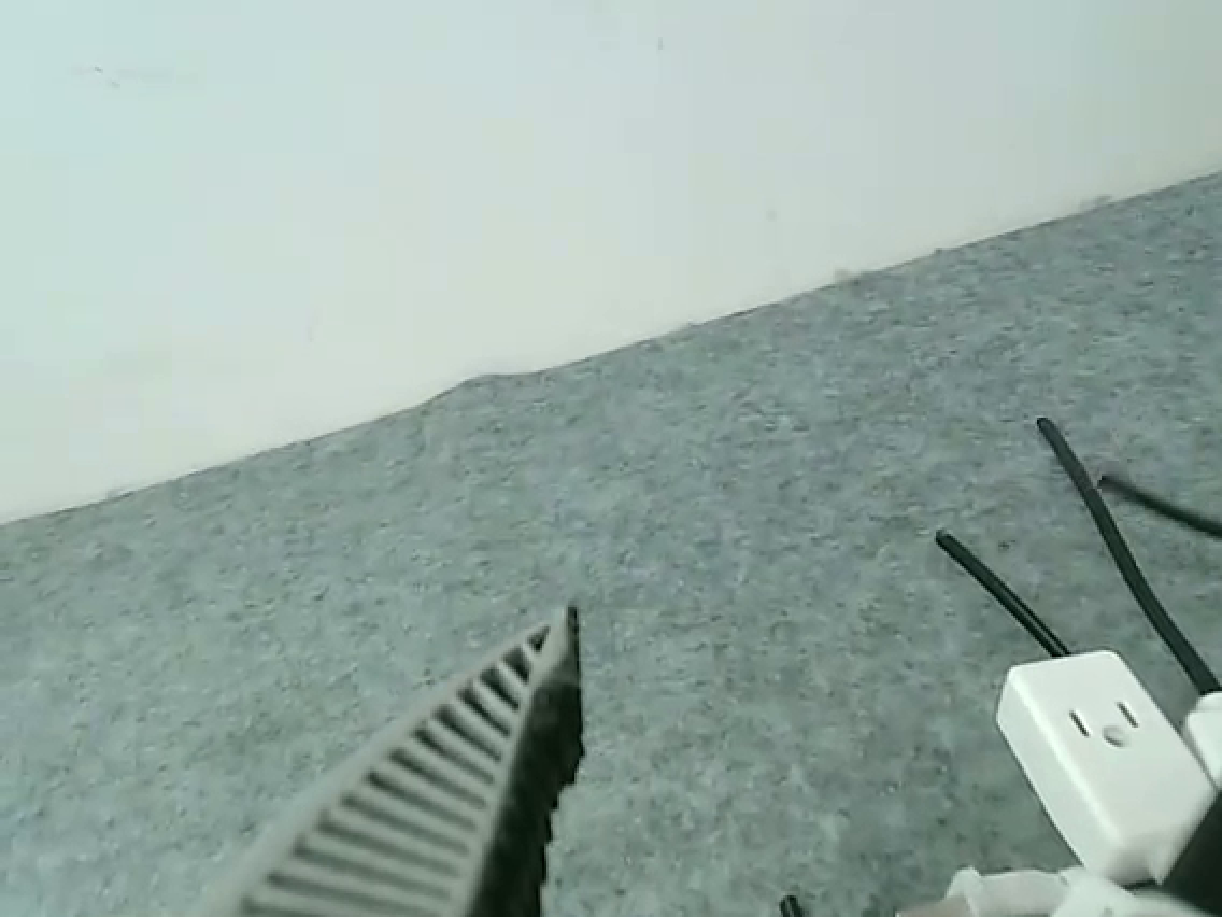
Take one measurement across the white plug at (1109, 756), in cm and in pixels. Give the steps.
Real size ≈ 3.3 cm
Opposite edges: (1042, 804), (1165, 717)
Size in pixels = √((1165 - 1042)² + (804 - 717)²) = 151 px
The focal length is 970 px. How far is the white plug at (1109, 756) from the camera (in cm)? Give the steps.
Depth = focal length · real size / size in pixels = 970 · 3.3 / 151 = 21.2 cm
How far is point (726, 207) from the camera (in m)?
0.438
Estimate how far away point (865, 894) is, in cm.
22.4
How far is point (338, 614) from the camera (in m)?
0.359
